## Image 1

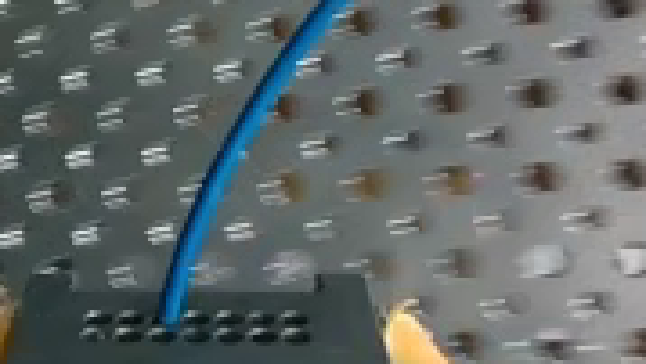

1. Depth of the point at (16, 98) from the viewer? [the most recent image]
That's 27.2 cm.
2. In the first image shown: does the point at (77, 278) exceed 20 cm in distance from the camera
Yes.
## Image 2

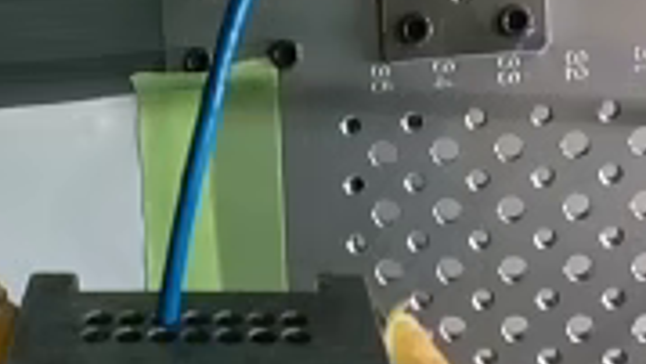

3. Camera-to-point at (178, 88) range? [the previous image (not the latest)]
It's about 27.0 cm away.
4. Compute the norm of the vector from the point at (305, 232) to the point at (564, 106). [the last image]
I get 9.3 cm.
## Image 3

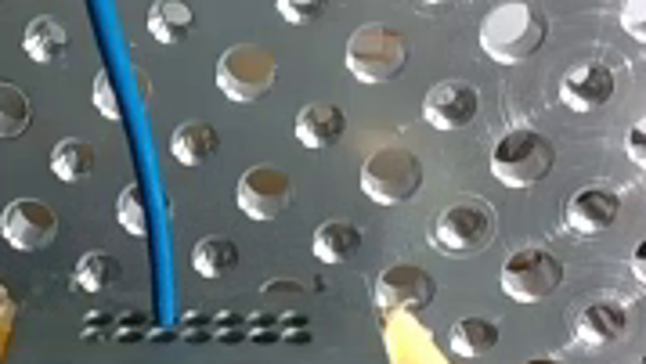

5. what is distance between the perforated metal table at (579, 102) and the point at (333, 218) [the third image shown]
Around 4.1 cm, point to point.
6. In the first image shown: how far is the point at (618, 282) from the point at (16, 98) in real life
Just about 15.3 cm.
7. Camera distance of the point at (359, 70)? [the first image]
About 26.8 cm from the camera.
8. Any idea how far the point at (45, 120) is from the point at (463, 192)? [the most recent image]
Roughly 6.8 cm.
